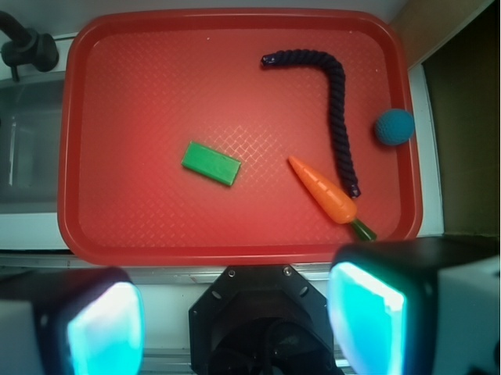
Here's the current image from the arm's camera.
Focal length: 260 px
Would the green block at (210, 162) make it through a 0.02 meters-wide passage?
no
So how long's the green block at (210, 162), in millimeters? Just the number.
61
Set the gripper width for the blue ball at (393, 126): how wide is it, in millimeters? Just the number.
42
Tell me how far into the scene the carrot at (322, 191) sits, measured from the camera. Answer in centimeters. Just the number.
28.5
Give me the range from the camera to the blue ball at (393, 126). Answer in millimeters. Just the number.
280
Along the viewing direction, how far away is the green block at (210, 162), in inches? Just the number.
11.3
